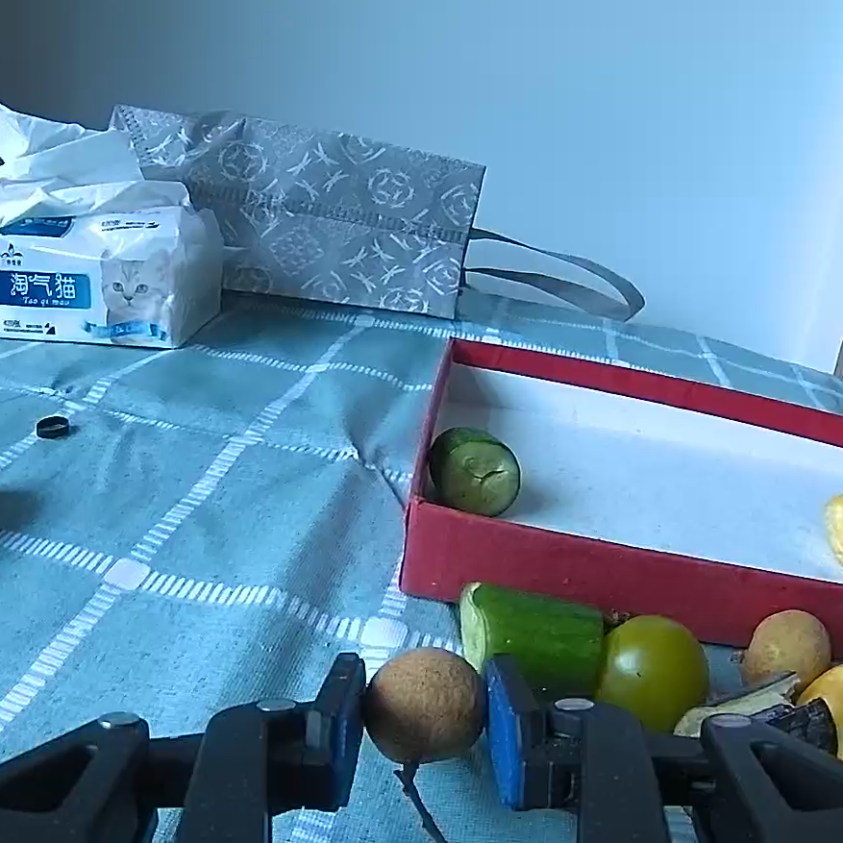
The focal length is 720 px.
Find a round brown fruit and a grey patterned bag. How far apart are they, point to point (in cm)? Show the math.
Round brown fruit: pixel (424, 700), depth ≈ 12.9 cm
Grey patterned bag: pixel (326, 218), depth ≈ 49.4 cm
Offset in the image plane ≈ 25.2 cm
Depth offset = 49.4 − 12.9 = 36.5 cm
Distance = √(offset in the image plane² + depth offset²) = √(25.2² + 36.5²) = 44.4 cm
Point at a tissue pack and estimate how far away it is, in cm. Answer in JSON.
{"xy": [100, 280], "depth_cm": 37.5}
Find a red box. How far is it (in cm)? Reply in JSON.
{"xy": [721, 598], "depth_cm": 21.7}
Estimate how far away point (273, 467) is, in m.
0.295
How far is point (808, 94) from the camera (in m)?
0.626
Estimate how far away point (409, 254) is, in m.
0.498
